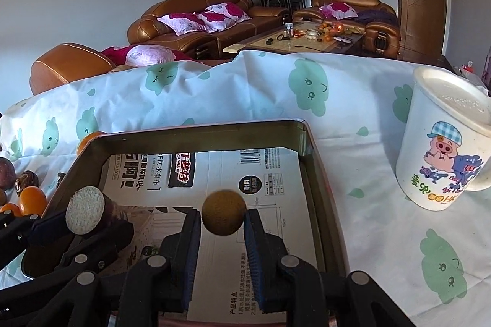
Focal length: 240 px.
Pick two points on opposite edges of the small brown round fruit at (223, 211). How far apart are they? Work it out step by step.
Physical size ≈ 2.4 cm
Edge pixels: (216, 234), (230, 190)
Size in the image = √((230 - 216)² + (234 - 190)²) = 46 px
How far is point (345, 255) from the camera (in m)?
0.091
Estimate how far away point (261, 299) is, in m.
0.064
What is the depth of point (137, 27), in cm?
216.7
